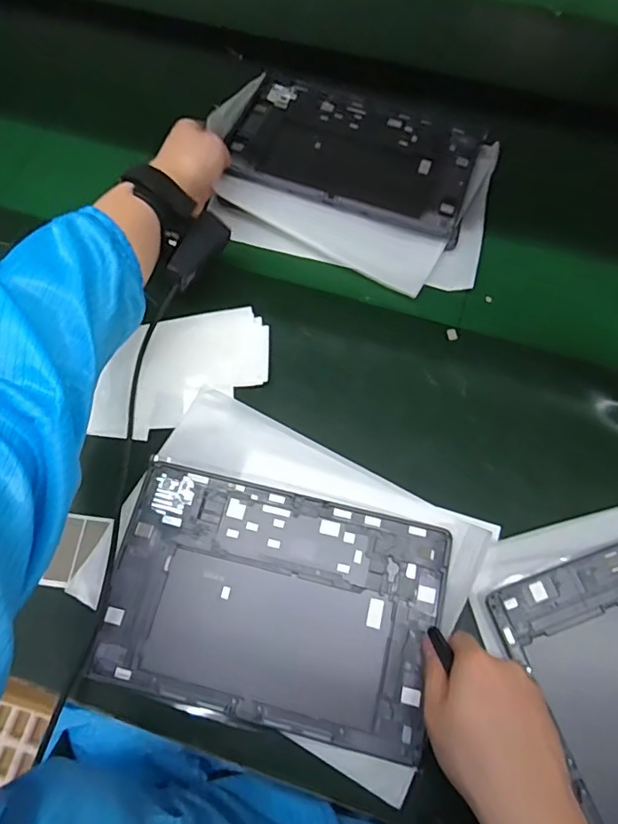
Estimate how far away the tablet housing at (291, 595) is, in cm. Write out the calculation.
Opposite edges: (121, 546), (437, 623)
Real span ≈ 25.4 cm
Span in pixels = √((437 − 121)² + (623 − 546)²) = 325 px
Focal length ≈ 520 px
Distance from the camera = focal length × real span ÷ span in pixels = 520 × 25.4 ÷ 325 = 40.6 cm
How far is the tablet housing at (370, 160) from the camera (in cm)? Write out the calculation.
Opposite edges: (231, 128), (467, 207)
Real span ≈ 27.0 cm
Span in pixels = √((467 − 231)² + (207 − 128)²) = 249 px
Distance from the camera = focal length × real span ÷ span in pixels = 520 × 27.0 ÷ 249 = 56.4 cm
